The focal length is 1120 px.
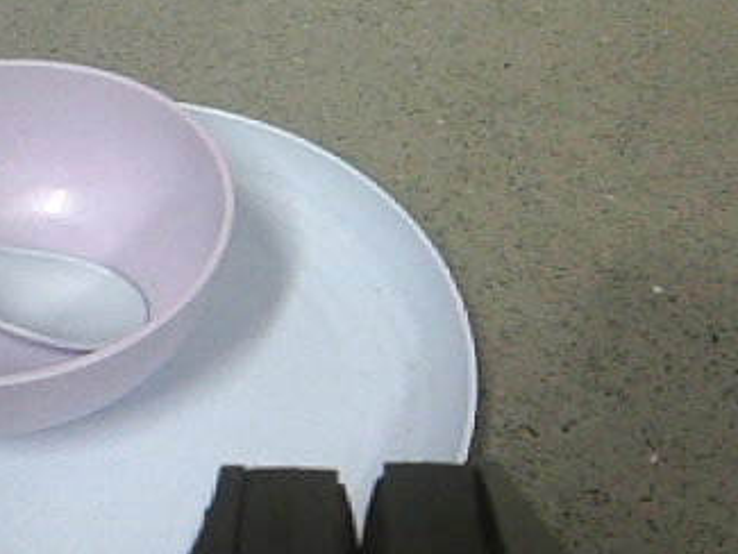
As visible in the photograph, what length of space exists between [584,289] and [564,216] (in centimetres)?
3.7

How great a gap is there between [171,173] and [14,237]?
0.058 meters

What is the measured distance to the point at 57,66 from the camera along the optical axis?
361 millimetres

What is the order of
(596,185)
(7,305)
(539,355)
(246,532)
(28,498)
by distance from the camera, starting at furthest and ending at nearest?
(596,185)
(539,355)
(7,305)
(28,498)
(246,532)

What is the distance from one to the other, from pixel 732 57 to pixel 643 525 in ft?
0.873

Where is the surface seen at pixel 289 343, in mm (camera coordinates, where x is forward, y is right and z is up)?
(362, -25, -22)

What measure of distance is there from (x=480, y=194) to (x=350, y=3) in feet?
0.438

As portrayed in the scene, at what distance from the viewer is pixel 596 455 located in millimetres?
357

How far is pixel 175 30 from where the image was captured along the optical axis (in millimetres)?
484

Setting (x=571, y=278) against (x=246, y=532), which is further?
(x=571, y=278)

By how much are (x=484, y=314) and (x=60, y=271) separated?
0.471ft

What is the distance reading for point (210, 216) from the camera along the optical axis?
0.335 meters

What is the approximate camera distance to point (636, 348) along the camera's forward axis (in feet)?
1.279

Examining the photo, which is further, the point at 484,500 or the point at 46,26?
the point at 46,26

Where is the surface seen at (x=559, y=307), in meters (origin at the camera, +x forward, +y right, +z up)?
(0.398, 0.067, -0.011)

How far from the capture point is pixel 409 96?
47.2 centimetres

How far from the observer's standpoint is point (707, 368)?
38.8 cm

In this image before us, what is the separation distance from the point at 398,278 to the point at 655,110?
17.6cm

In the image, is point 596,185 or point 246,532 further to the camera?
point 596,185

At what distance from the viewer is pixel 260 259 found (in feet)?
1.246

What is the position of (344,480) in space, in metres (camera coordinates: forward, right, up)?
(0.329, -0.007, -0.059)

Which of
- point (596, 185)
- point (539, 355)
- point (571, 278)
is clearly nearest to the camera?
point (539, 355)

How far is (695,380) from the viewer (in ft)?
1.259
